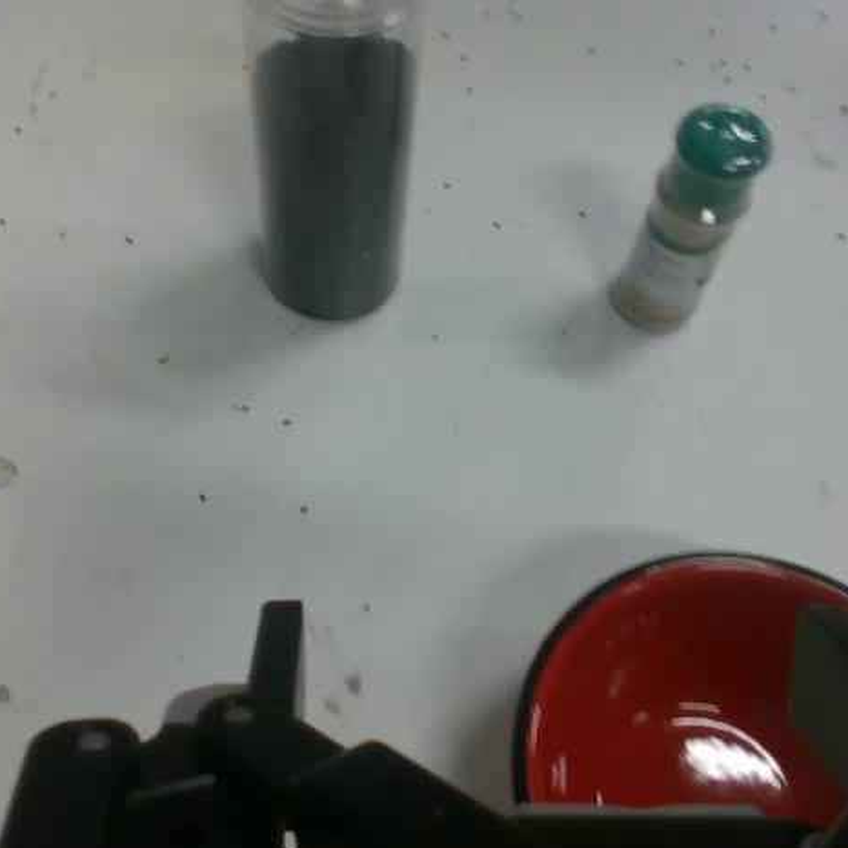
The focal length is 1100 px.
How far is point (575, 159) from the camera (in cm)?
55.5
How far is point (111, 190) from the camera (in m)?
0.54
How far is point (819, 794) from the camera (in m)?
0.40
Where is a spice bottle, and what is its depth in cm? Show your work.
Pixel: (699, 204)
Edges: (654, 202), (730, 235)
Span in pixels = √((730 − 654)² + (235 − 202)²) = 83 px
Physical span ≈ 3.4 cm
Depth = focal length × physical span ÷ span in pixels = 1100 × 3.4 ÷ 83 = 45.1 cm
